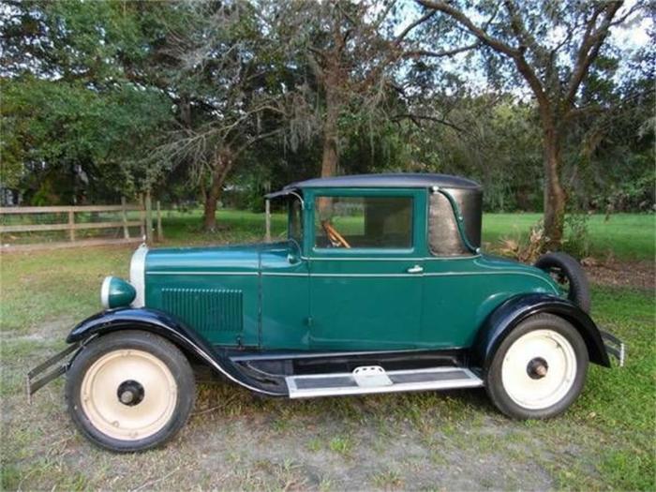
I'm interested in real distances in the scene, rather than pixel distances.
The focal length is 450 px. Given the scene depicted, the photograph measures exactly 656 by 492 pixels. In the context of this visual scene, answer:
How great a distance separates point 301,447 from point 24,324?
13.4 ft

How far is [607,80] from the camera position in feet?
30.7

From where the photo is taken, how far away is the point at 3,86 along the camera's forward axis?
9.59 m

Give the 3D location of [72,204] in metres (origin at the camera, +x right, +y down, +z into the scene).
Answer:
(-8.76, -1.41, 15.36)

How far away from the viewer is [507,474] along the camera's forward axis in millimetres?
2551

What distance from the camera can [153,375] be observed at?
284 centimetres

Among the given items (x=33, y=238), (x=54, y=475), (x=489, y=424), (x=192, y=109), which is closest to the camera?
(x=54, y=475)

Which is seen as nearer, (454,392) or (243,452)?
(243,452)

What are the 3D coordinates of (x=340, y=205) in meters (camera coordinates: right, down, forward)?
(0.09, -0.28, 3.15)

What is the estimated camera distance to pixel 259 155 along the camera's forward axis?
16156mm

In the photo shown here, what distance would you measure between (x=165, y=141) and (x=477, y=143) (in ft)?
26.1

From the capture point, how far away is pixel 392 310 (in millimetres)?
3197

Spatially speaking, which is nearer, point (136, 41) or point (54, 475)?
point (54, 475)

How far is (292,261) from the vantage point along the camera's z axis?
3166 mm

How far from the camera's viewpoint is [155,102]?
11.4 meters

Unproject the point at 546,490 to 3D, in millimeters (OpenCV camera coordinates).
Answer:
(1180, 1319, 2416)

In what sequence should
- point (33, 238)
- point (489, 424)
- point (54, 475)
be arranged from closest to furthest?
1. point (54, 475)
2. point (489, 424)
3. point (33, 238)

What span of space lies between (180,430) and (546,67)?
30.7 ft

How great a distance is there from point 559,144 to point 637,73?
1.87 metres

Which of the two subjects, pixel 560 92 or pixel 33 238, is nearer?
pixel 560 92

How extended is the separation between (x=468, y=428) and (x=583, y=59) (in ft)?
26.8

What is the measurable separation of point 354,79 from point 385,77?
0.79 metres

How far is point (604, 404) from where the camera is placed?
10.9ft
